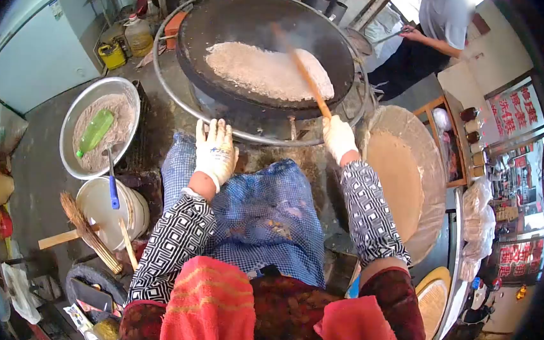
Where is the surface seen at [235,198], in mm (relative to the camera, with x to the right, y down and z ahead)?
(-108, 83, 567)

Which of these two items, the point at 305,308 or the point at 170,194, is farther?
the point at 170,194

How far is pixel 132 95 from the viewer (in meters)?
0.558

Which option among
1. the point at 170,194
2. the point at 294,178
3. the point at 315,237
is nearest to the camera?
the point at 170,194

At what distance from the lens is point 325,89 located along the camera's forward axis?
522 mm

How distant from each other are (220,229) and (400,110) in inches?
38.91

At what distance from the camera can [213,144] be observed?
41.3cm

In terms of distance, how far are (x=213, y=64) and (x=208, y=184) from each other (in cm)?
34.0

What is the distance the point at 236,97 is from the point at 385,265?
1.626ft

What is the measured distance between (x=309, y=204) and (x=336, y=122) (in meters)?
0.258

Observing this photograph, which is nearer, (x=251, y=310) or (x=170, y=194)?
(x=251, y=310)

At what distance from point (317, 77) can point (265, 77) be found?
154 mm

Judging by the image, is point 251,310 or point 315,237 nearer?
point 251,310

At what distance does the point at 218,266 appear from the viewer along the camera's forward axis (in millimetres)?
260

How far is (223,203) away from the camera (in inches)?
21.54

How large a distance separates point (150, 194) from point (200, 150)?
1.614ft

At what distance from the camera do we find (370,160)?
89.5 centimetres

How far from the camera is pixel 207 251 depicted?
1.234 feet

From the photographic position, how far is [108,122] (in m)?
0.556

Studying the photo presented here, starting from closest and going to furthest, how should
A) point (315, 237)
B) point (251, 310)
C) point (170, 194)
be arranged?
point (251, 310) → point (170, 194) → point (315, 237)

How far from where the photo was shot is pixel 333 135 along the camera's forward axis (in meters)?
0.449

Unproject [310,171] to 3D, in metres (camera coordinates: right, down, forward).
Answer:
(0.214, 0.009, 1.084)

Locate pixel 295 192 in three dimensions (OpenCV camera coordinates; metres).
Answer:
(0.073, 0.067, 0.594)
